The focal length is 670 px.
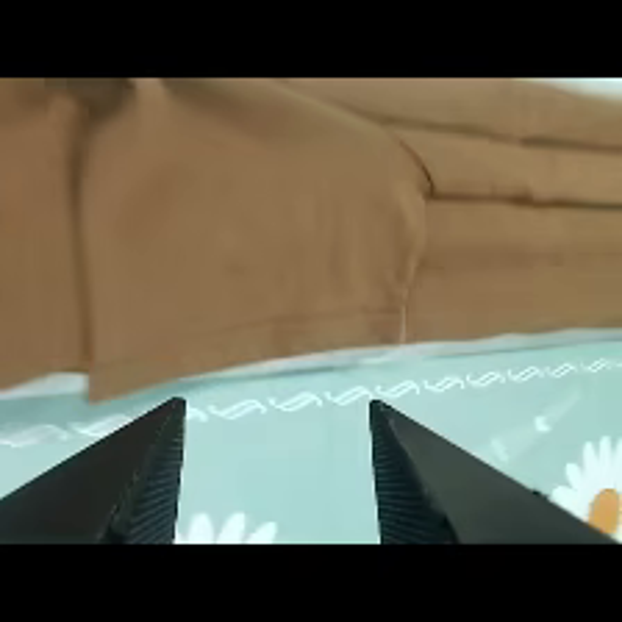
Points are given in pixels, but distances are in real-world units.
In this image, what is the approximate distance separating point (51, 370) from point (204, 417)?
8.0cm

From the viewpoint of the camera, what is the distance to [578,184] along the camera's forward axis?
0.456 meters

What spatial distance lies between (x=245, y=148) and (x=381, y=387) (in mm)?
158

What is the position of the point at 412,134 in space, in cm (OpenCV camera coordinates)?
(7.2, -11.0, 39.3)

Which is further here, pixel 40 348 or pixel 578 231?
pixel 578 231

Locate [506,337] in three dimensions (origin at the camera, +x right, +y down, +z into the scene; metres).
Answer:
(0.142, 0.010, 0.436)

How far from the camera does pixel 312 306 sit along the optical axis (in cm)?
37.1

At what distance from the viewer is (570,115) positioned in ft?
1.473

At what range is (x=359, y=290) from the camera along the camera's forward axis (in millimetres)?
383

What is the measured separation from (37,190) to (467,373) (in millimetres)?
274

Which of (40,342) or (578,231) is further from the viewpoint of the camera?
(578,231)

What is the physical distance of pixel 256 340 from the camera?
0.357m

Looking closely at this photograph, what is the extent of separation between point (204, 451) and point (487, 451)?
19.5cm

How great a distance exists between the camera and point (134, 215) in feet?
1.057

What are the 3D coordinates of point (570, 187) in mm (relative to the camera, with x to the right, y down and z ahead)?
(191, -91, 453)

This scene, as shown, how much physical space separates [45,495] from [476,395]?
374 millimetres

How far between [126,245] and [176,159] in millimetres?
50

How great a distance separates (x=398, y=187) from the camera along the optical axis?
0.391 m

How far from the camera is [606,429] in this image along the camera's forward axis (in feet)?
1.586

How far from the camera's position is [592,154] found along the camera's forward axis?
1.512 feet
